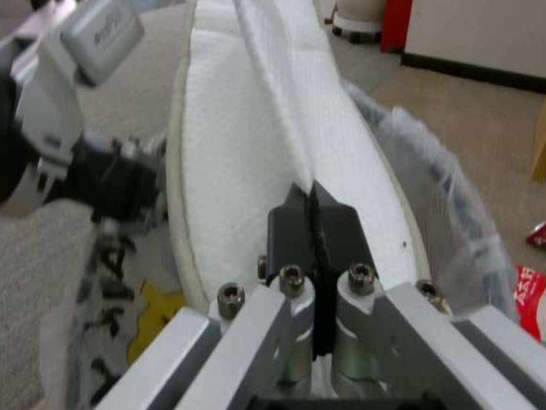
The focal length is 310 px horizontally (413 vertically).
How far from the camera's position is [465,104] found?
3.506 feet

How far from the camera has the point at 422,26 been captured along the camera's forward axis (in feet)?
4.456

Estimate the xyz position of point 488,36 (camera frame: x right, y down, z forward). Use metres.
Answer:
(0.914, -0.538, 1.226)

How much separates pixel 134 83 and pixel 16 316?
97.7 centimetres

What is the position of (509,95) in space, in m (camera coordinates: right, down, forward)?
(0.923, -0.320, 1.127)

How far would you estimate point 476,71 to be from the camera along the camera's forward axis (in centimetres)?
128.0

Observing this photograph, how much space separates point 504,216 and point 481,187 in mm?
94

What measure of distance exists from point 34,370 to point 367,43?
5.637ft

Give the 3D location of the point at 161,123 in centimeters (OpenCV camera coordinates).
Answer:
(-39.1, -21.5, 104.2)

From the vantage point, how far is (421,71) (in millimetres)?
1325

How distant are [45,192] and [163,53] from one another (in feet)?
5.549

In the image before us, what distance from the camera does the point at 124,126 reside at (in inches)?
41.11

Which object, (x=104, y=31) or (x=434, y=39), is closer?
(x=104, y=31)

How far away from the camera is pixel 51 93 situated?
0.119 m

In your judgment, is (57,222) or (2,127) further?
(57,222)

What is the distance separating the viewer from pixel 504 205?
682 mm

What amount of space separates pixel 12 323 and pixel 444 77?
1.519 meters

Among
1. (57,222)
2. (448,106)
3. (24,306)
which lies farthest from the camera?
(448,106)

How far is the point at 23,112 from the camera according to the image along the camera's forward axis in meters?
0.112

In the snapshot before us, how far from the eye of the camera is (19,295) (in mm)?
577

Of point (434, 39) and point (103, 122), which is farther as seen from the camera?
point (434, 39)

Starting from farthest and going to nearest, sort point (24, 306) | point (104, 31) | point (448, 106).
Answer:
point (448, 106) > point (24, 306) > point (104, 31)

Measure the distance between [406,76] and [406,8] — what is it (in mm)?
397
